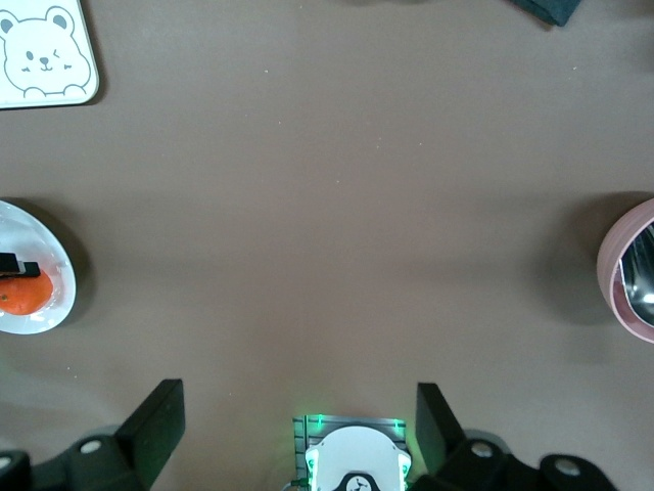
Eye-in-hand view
Locate the orange and estimate the distance from the camera (cm).
(21, 295), 57.4 cm

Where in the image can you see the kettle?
Can't see any kettle.

Point to the distant plate, then give the depth in cm.
(35, 240), 57.9 cm

